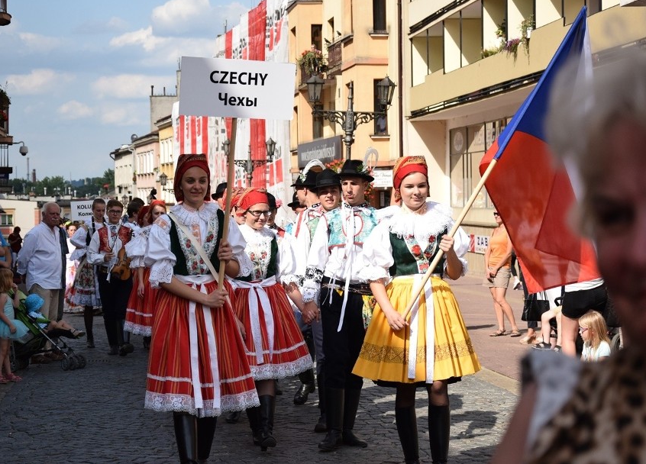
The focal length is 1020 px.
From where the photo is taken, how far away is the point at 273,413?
797 centimetres

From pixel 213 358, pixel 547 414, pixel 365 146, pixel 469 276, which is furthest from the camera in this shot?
pixel 365 146

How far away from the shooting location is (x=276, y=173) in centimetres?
4306

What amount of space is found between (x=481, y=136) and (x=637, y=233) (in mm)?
28486

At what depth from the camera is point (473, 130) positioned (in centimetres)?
3007

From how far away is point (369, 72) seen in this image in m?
36.1

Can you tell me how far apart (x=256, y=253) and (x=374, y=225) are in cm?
120

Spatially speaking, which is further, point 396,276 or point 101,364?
point 101,364

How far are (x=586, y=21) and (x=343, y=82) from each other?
32853 mm

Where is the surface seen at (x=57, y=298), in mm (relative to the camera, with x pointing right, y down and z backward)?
(-3774, 950, -14511)

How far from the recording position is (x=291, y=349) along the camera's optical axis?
8485mm

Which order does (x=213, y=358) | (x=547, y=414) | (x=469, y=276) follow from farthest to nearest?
(x=469, y=276), (x=213, y=358), (x=547, y=414)

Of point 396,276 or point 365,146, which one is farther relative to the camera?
point 365,146

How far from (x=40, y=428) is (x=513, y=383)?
459 centimetres

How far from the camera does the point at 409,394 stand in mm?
6562

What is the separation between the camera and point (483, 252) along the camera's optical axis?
89.6 feet

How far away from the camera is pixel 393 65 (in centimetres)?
3456

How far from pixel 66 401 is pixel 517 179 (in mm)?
6254

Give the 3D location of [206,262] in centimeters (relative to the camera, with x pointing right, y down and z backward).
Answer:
(-75, 20, -656)

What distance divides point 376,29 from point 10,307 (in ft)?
85.3

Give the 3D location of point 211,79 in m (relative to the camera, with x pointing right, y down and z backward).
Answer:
(-0.78, -1.07, -7.18)

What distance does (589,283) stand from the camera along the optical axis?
9.31 m
